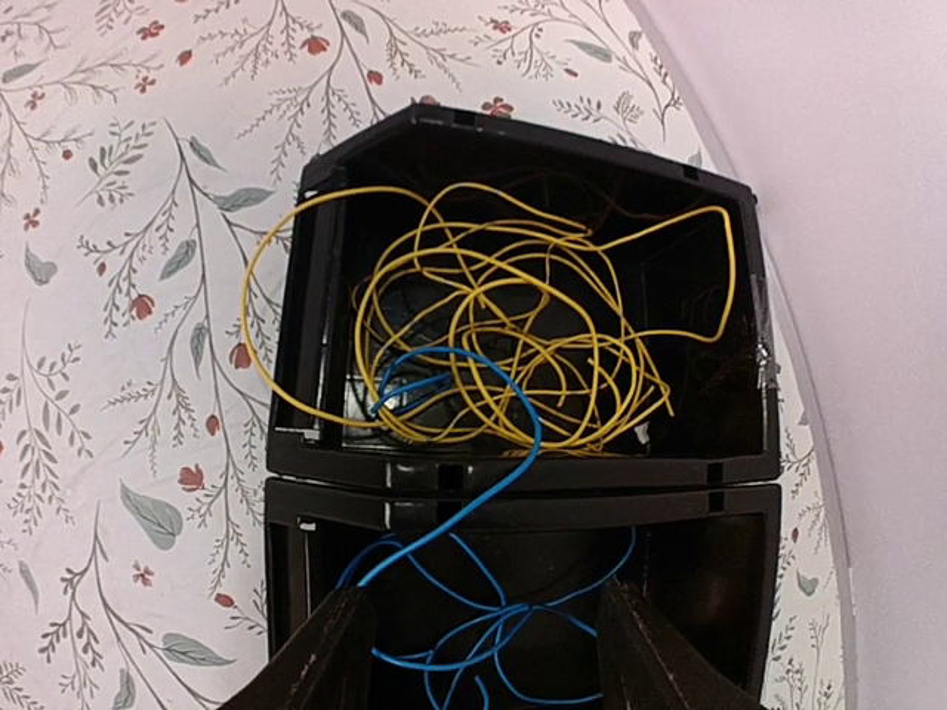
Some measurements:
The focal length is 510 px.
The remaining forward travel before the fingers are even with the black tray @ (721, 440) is 8.9 cm.
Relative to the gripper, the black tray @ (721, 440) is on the right.
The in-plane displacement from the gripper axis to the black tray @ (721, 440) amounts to 9.7 cm right and 2.3 cm down.
